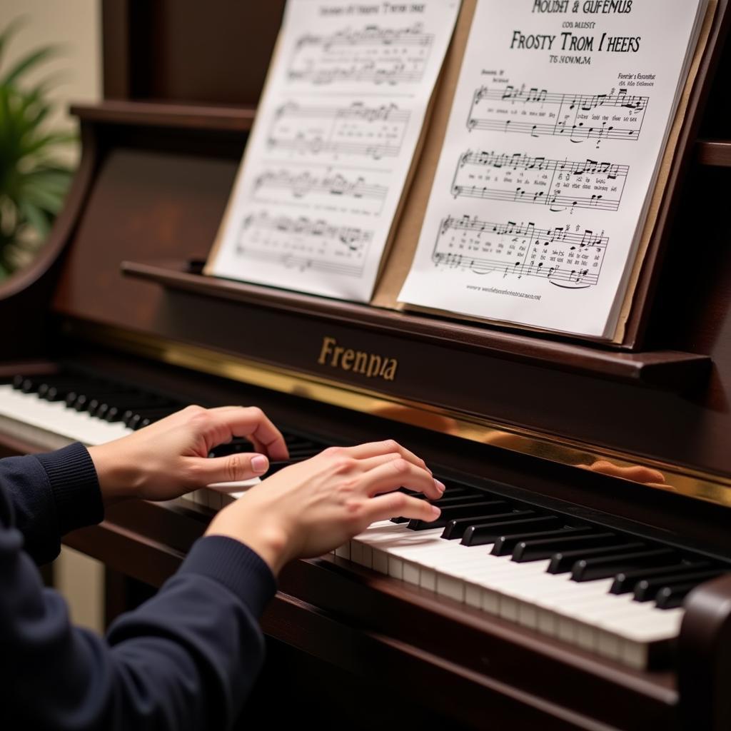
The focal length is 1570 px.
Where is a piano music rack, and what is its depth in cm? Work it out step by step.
Location: (442, 331)
Endpoints: (121, 265), (700, 379)
Apparent span = √((700 - 121)² + (379 - 265)²) = 590 px
Real span ≈ 48.8 cm
Distance from the camera = focal length × real span / apparent span = 1570 × 48.8 / 590 = 129.9 cm
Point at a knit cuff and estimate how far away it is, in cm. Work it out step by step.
Location: (233, 570)
Endpoints: (193, 545), (273, 595)
Apparent span = √((273 - 193)² + (595 - 545)²) = 94 px
Real span ≈ 6.3 cm
Distance from the camera = focal length × real span / apparent span = 1570 × 6.3 / 94 = 105.2 cm
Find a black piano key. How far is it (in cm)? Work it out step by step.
Location: (448, 503)
Endpoints: (391, 519), (502, 500)
Apparent span = √((502 - 391)² + (519 - 500)²) = 113 px
Real span ≈ 9.1 cm
Distance from the camera = focal length × real span / apparent span = 1570 × 9.1 / 113 = 126.4 cm
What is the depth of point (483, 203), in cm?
135.0
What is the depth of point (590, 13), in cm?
131.0
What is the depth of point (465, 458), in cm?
136.6
